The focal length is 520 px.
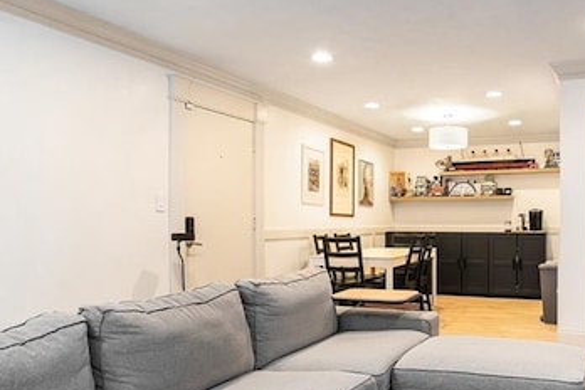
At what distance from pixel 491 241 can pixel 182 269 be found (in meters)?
4.73

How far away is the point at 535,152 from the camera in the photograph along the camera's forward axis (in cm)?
731

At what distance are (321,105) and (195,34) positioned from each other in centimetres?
223

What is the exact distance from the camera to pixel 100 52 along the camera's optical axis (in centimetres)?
373

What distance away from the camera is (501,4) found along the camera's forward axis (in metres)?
2.96

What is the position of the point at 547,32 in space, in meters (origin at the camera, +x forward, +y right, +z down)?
(3.35, 1.72, -1.10)

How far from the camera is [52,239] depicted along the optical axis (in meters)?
3.34

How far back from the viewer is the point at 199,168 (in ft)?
14.6

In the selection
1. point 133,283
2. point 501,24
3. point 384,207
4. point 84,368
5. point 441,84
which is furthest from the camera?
point 384,207

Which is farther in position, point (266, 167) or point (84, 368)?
point (266, 167)

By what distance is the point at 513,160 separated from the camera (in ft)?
24.2

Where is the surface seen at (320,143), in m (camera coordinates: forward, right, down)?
(6.20, 0.36, -0.59)

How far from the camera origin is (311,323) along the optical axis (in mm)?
2902

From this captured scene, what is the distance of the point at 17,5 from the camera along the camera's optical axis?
3.26 m

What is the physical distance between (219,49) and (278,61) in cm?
47

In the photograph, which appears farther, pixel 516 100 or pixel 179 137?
pixel 516 100

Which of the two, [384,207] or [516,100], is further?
[384,207]

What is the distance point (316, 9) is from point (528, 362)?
233cm

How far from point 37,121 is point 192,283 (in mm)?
1630

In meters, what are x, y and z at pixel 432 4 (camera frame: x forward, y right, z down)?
(3.03, 0.83, -1.11)

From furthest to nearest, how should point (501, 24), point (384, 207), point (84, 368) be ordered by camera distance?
point (384, 207) > point (501, 24) > point (84, 368)

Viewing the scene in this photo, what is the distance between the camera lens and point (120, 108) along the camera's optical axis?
3846mm

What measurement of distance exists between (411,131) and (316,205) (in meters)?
2.13
